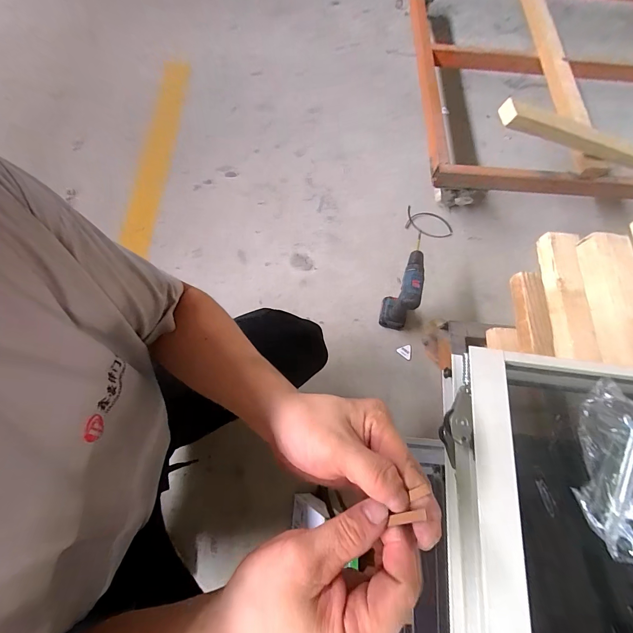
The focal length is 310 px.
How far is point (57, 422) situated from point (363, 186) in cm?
107.2

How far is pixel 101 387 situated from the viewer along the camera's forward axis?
0.266 meters

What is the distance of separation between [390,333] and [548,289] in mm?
422

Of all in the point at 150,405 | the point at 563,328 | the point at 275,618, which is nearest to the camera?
the point at 275,618

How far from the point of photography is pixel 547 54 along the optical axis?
1.115 metres

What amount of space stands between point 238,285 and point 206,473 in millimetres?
518

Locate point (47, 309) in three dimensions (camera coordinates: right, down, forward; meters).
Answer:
(-0.190, -0.005, 0.219)

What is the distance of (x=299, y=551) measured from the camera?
0.629ft

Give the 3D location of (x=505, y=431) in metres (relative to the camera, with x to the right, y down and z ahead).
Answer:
(0.169, 0.103, 0.277)

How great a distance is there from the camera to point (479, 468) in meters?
0.277

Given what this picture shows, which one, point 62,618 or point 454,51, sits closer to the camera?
point 62,618

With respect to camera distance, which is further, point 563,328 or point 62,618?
point 563,328

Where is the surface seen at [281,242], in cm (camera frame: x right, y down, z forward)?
(-11.4, -23.9, 100.5)

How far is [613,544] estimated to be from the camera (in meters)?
0.254

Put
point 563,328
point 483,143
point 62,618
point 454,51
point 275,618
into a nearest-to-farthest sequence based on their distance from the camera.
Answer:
point 275,618
point 62,618
point 563,328
point 454,51
point 483,143

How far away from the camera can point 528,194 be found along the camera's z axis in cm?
97.0

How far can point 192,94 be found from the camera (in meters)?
1.117

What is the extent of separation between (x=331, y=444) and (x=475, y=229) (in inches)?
42.36

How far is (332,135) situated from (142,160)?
33.77 inches

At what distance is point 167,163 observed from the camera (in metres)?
1.349

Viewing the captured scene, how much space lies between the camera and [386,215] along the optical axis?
42.07 inches

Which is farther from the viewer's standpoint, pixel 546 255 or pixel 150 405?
pixel 546 255

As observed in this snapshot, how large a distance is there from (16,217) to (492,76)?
1626mm
